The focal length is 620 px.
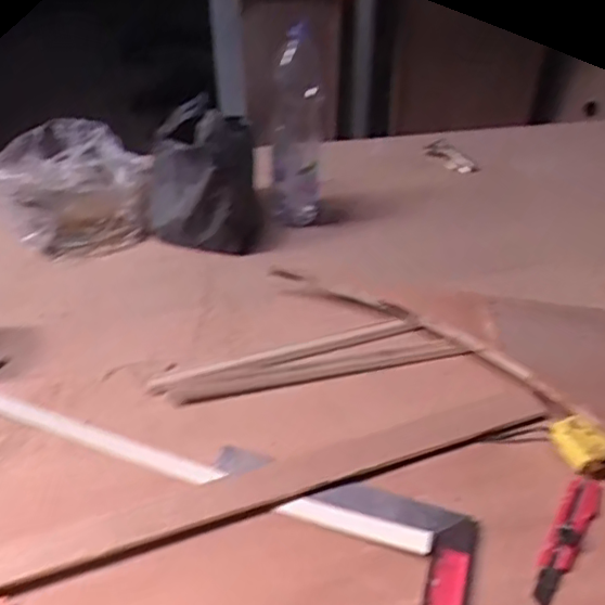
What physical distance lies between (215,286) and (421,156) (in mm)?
579

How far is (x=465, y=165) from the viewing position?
1.19 metres

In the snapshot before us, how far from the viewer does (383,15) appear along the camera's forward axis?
5.969 feet

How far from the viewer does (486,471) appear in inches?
28.47

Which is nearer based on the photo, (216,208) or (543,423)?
(543,423)

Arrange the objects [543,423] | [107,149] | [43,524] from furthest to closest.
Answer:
[107,149], [543,423], [43,524]

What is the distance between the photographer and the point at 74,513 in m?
0.69

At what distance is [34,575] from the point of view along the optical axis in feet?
2.09

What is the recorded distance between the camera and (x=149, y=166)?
1081mm

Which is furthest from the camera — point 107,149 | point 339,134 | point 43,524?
point 339,134

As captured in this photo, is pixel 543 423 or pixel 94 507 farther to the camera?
pixel 543 423

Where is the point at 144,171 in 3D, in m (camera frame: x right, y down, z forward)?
(-0.273, -0.226, 1.080)

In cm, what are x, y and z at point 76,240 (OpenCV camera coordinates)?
(-36.2, -10.0, 99.9)

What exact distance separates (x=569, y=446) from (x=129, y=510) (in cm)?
50.6

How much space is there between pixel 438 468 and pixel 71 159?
0.80 m

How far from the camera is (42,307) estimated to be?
0.93m

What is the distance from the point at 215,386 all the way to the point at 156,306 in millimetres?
169

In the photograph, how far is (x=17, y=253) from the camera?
996mm

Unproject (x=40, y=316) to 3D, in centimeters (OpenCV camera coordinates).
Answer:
(-38.6, 2.0, 91.9)

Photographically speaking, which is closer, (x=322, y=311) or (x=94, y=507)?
(x=94, y=507)

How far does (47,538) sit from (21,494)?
69 millimetres

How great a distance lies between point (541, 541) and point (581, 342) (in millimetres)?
339

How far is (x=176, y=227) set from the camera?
39.97 inches
